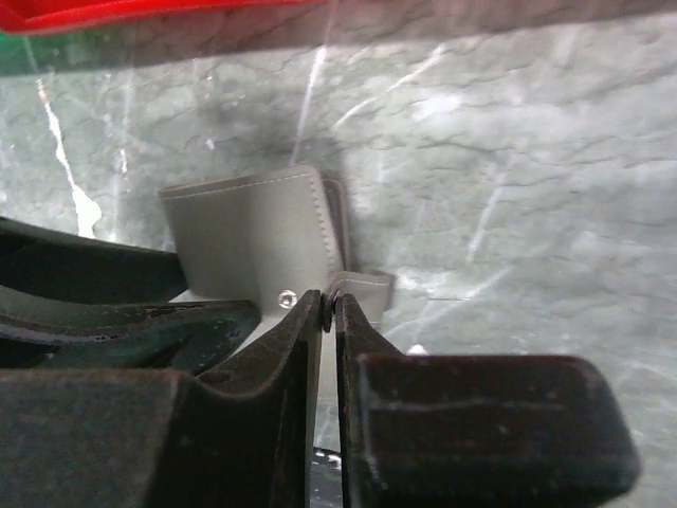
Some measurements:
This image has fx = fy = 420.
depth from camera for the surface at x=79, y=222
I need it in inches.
8.4 in
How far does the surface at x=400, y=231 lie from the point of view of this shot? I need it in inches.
6.4 in
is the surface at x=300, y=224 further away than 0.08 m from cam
yep
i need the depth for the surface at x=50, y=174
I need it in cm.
20.6 cm
